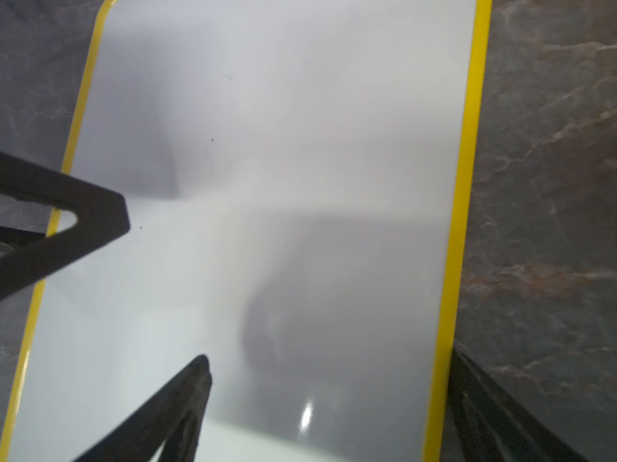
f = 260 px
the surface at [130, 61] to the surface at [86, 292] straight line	0.12 m
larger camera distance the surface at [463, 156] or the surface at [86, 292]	the surface at [86, 292]
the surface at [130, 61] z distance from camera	0.15 m
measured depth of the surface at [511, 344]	0.09 m
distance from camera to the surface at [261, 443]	0.11 m
